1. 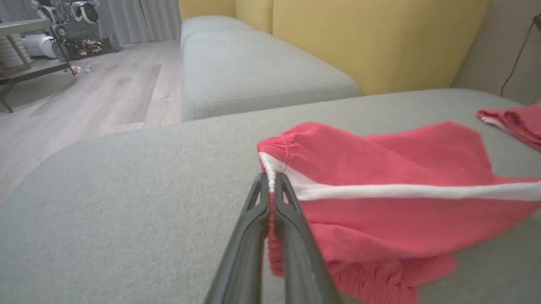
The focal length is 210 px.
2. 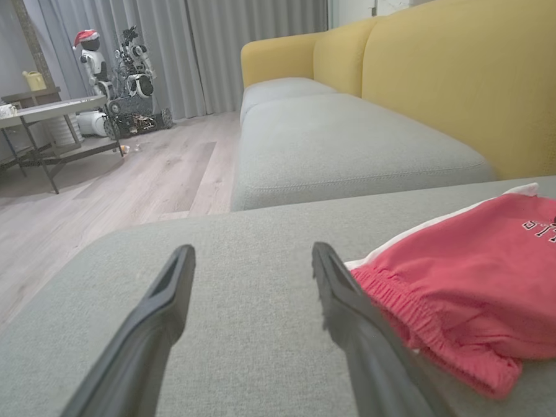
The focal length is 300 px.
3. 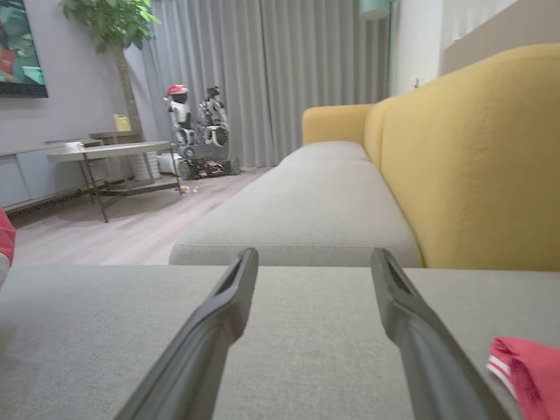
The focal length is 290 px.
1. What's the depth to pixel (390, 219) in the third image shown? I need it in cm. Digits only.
65.9
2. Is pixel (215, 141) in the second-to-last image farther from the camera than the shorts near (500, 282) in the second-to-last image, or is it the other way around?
pixel (215, 141) in the second-to-last image
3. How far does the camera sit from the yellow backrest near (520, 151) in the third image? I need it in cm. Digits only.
39.5
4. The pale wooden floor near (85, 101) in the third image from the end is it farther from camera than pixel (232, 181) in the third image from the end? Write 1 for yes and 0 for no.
1
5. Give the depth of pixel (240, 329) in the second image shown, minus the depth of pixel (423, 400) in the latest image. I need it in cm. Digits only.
18.9
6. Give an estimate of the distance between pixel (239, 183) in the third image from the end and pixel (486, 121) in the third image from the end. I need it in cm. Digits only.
45.8
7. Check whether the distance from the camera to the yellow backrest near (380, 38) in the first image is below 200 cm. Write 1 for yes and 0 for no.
1
